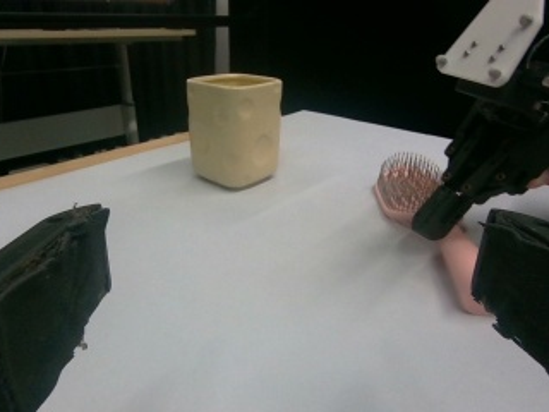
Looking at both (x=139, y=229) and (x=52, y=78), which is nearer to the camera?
(x=139, y=229)

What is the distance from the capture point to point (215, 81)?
42.4 cm

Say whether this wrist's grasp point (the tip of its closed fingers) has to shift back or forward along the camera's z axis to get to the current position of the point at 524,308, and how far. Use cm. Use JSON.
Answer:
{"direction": "back", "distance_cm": 3.6}

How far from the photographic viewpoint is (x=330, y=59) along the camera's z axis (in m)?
1.348

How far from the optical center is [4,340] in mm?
54

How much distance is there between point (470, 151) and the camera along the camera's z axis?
280mm

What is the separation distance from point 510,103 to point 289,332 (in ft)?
0.648

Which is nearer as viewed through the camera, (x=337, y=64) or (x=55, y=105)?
(x=337, y=64)

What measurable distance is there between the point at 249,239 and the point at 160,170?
19.2 centimetres

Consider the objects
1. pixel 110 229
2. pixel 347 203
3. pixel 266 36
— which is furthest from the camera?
pixel 266 36

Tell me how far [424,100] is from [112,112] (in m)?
1.372

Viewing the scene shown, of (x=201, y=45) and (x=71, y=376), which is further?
(x=201, y=45)

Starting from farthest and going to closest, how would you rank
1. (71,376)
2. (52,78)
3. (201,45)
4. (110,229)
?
(201,45)
(52,78)
(110,229)
(71,376)

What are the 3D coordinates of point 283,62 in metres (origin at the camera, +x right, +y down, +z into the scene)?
(0.036, -0.570, 1.483)

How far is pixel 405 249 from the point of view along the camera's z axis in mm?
316

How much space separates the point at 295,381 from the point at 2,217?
308 millimetres

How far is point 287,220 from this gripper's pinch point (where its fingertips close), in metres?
0.239

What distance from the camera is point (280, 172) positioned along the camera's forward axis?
458mm

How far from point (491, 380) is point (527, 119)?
16.1 centimetres

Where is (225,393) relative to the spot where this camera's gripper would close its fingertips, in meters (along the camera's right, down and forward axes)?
(-0.028, 0.087, 0.072)

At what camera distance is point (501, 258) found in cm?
8.3

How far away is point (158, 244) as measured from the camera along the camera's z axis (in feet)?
0.998

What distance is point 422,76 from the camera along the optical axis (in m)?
1.166

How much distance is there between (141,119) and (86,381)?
2.365 meters

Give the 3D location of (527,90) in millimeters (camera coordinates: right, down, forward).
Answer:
(154, -71, 233)

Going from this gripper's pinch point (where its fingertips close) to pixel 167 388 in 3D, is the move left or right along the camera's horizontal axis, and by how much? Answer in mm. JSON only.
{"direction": "left", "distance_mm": 58}

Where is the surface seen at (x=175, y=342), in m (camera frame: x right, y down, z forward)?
(-0.058, 0.079, 0.214)
